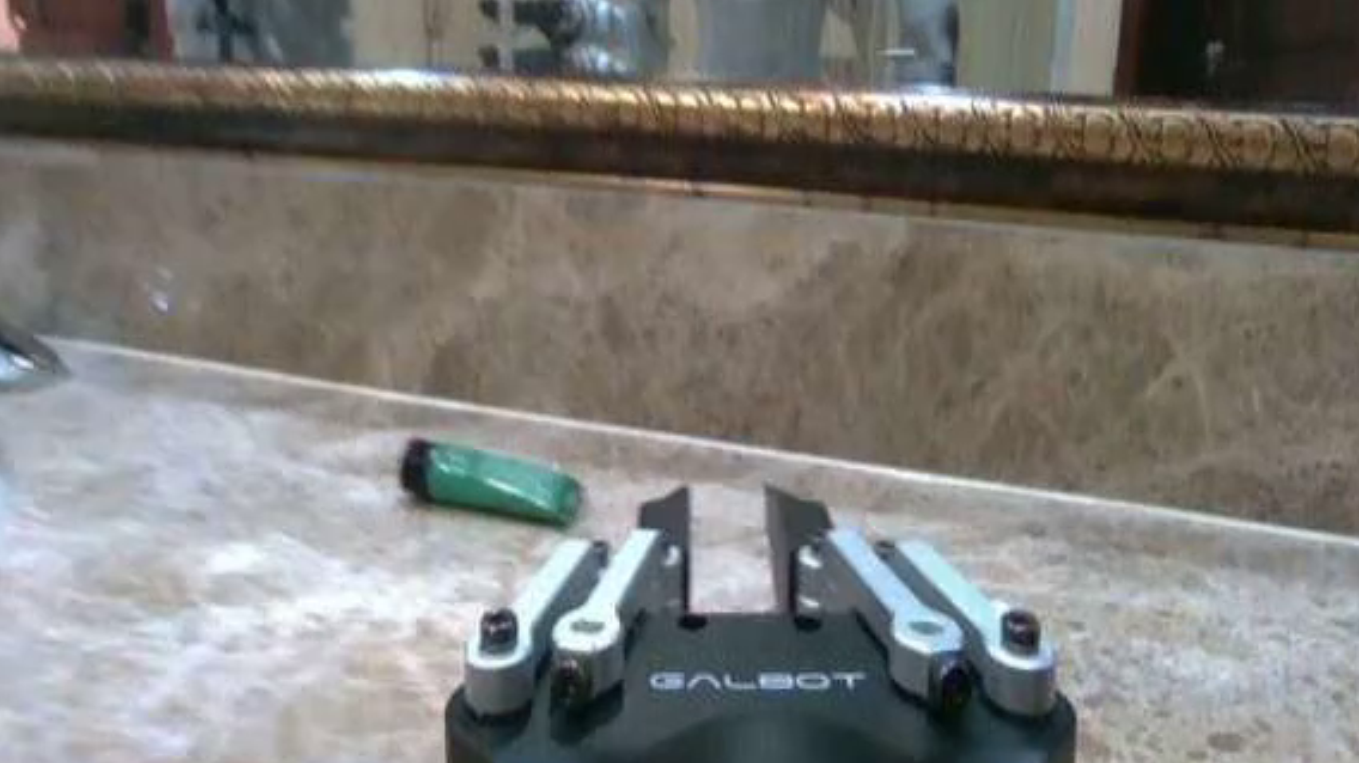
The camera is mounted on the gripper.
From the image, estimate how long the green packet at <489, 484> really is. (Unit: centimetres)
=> about 10.2 cm
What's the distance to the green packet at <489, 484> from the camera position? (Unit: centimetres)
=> about 43.2 cm
